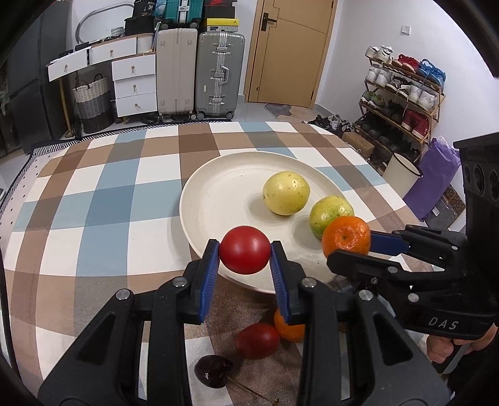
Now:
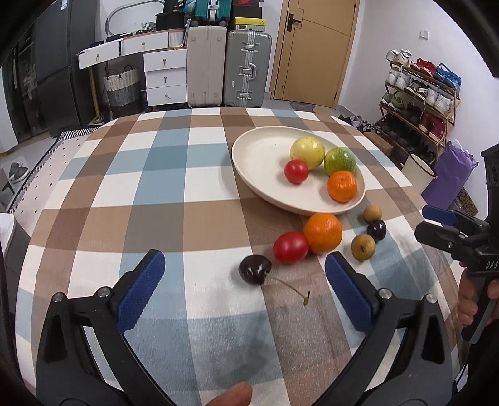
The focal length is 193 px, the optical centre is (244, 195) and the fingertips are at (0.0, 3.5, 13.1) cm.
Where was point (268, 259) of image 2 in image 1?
[229, 360]
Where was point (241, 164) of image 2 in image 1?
[194, 213]
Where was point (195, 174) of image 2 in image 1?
[139, 231]
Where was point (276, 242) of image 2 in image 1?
[239, 335]
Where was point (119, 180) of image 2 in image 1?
[62, 238]
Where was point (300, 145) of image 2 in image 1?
[277, 185]
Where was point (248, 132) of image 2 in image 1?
[206, 163]
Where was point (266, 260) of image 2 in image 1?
[227, 362]
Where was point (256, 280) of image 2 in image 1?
[216, 385]
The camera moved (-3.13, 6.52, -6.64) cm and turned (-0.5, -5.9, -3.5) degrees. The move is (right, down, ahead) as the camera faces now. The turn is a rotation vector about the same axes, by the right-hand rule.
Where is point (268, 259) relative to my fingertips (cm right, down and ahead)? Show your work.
In image 1: (229, 360)
Lens distortion: too large to triangulate
Depth ≈ 17.4 cm
Right of the camera ≈ 2.3 cm
Down from the camera ≈ 6.0 cm
Offset = (right, down, depth) − fingertips = (2.3, 6.0, 17.4) − (0.0, 3.5, 13.1) = (2.3, 2.5, 4.3) cm
Between the fingers? no
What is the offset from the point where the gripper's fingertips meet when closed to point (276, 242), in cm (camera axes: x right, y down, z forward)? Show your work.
In image 1: (239, 335)
Lens distortion: too large to triangulate
Depth ≈ 18.9 cm
Right of the camera ≈ 3.3 cm
Down from the camera ≈ 4.7 cm
Offset = (right, down, depth) − fingertips = (3.3, 4.7, 18.9) − (0.0, 3.5, 13.1) = (3.3, 1.2, 5.8) cm
Between the fingers? no
